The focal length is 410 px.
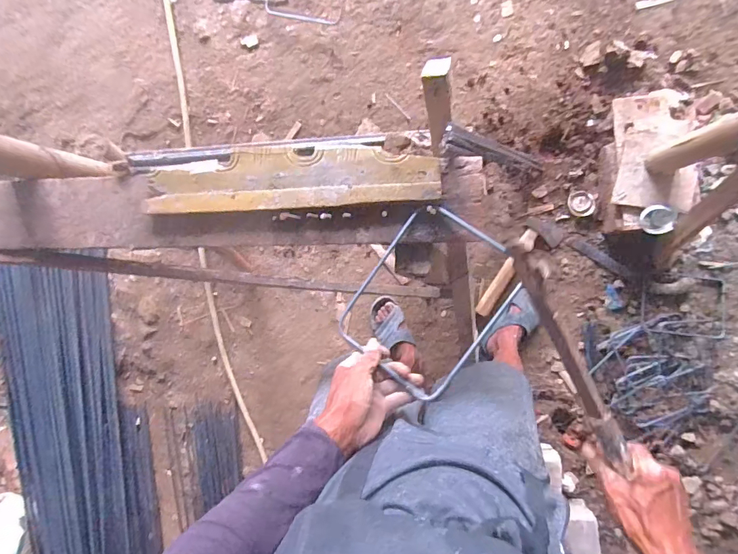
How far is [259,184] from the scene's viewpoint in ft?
2.011

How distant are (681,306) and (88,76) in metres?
2.128

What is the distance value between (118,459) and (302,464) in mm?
1944

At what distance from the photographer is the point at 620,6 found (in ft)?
4.027

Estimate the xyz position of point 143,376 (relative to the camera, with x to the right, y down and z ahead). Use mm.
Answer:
(-964, 425, 1768)

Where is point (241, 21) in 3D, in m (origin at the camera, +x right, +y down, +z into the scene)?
(-0.415, -0.834, 1.352)

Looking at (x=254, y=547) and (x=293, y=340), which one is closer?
(x=254, y=547)

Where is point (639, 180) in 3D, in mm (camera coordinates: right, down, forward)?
(746, -268, 1143)

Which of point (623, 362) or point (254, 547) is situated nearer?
point (254, 547)

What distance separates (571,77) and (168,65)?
4.327 feet

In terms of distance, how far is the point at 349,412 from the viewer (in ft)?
1.502

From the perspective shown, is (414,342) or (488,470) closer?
(488,470)

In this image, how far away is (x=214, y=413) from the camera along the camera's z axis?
162.7cm

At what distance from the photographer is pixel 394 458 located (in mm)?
438

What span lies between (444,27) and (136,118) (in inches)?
42.95

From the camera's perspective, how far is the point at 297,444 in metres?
0.431

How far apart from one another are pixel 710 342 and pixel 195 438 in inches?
74.89

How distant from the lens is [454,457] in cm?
43.5

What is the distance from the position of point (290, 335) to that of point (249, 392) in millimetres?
286

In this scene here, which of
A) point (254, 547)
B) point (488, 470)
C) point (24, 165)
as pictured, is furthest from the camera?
point (24, 165)

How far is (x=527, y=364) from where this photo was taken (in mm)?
1407

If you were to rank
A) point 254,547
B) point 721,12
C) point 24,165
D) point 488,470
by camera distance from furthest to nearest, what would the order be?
1. point 721,12
2. point 24,165
3. point 488,470
4. point 254,547

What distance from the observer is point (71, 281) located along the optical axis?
166.2 cm
